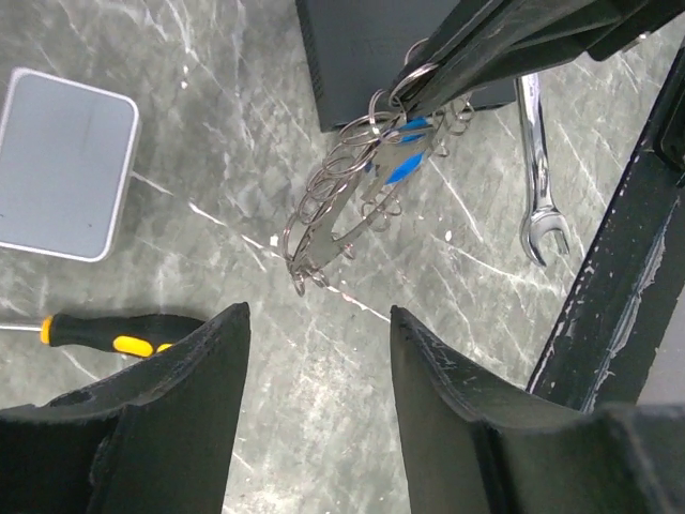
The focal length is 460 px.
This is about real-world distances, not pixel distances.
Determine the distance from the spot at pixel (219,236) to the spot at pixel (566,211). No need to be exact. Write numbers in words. thirty centimetres
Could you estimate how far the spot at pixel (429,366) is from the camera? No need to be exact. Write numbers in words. nine centimetres
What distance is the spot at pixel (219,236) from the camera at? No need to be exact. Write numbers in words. thirty-two centimetres
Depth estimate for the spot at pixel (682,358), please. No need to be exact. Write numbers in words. forty-six centimetres
